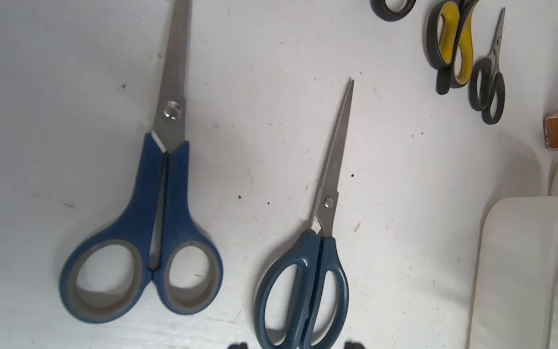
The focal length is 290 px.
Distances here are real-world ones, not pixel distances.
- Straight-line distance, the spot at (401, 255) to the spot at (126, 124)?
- 206 millimetres.
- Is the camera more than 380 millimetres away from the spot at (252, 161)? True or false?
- False.
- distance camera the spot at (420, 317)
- 237 millimetres.
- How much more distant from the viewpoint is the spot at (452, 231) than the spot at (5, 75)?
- 139 millimetres.
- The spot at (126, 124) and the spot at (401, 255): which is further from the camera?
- The spot at (401, 255).
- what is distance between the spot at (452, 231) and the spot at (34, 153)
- 298 millimetres.
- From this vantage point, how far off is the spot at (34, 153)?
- 123 millimetres.
